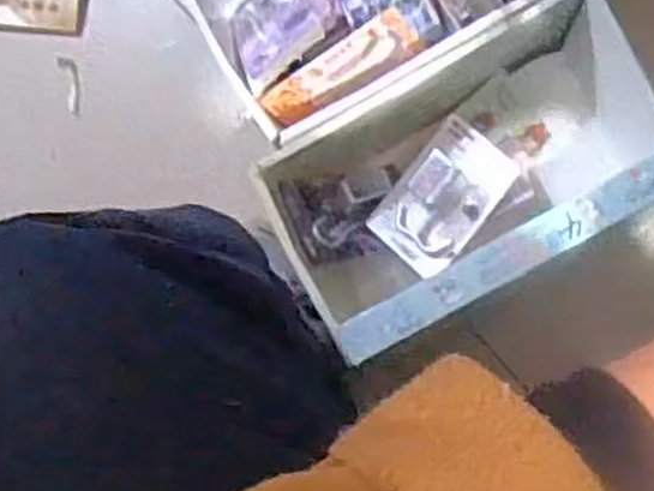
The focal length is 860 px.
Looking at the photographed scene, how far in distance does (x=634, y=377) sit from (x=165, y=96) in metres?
0.666

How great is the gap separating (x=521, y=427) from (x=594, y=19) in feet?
1.625

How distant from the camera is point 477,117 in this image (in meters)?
0.806

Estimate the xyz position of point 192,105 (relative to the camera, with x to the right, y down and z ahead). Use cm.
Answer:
(-12.0, -13.1, 88.5)

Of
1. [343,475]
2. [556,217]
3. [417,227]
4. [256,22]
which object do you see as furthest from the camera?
[256,22]

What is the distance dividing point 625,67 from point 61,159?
0.554 metres

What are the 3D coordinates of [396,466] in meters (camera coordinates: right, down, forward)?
(0.026, 0.081, 0.313)

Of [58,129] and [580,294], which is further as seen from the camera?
[58,129]

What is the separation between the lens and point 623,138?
2.400 ft

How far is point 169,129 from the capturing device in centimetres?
89.7

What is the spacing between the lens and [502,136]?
788 mm

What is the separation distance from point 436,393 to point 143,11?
668 millimetres

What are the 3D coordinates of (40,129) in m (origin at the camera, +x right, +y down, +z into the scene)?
(-0.268, -0.110, 0.938)

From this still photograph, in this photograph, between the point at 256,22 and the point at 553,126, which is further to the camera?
the point at 256,22

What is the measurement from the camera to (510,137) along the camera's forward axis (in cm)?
78.5

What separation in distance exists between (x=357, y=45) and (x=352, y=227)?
0.158m

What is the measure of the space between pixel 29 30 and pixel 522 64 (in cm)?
49.3

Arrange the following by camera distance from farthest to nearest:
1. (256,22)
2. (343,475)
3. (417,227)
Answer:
(256,22)
(417,227)
(343,475)

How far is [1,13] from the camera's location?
96.1 cm

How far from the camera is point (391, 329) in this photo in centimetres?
68.9

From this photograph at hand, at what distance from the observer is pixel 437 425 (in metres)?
0.320

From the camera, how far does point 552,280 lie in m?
0.763

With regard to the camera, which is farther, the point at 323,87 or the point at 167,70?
the point at 167,70
